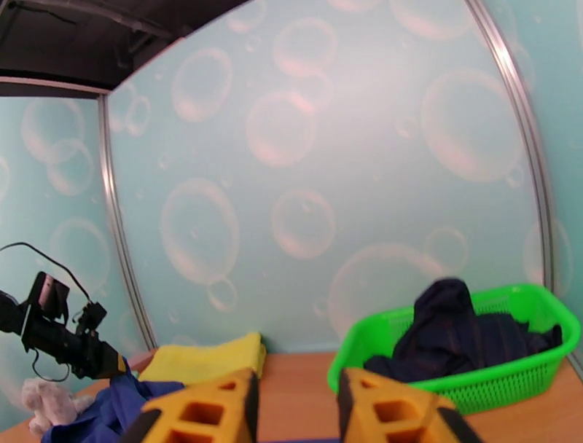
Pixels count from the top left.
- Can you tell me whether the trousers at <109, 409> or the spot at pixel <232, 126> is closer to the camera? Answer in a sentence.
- The trousers at <109, 409> are nearer the lens.
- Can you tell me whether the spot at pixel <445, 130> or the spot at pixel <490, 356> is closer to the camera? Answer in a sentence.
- The spot at pixel <490, 356> is nearer the lens.
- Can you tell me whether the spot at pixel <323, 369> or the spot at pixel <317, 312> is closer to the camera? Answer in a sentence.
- The spot at pixel <323, 369> is nearer the lens.
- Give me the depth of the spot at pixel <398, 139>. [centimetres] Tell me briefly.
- Somewhere near 59.3 centimeters.
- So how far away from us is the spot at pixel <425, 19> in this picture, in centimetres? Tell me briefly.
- About 51.8 centimeters from the camera.
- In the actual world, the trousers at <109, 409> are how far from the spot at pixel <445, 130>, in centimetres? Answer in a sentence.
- I'd say 85.3 centimeters.
